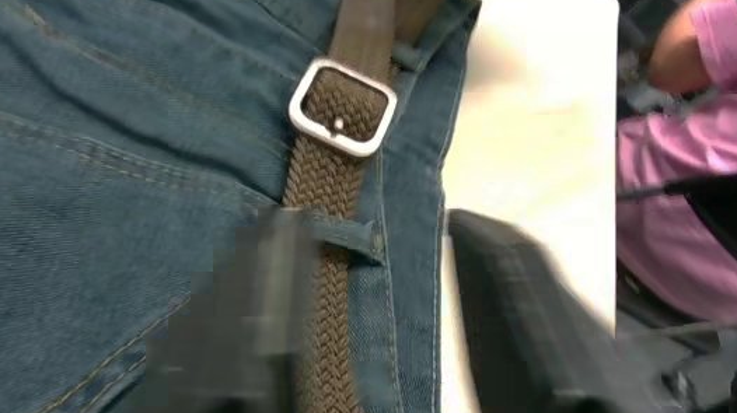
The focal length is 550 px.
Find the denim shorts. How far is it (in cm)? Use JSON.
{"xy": [112, 30], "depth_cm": 20.6}
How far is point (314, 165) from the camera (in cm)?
20.6
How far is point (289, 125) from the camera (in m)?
0.223
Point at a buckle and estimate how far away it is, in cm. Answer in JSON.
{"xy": [362, 149], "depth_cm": 21.2}
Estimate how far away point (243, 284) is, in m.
0.070
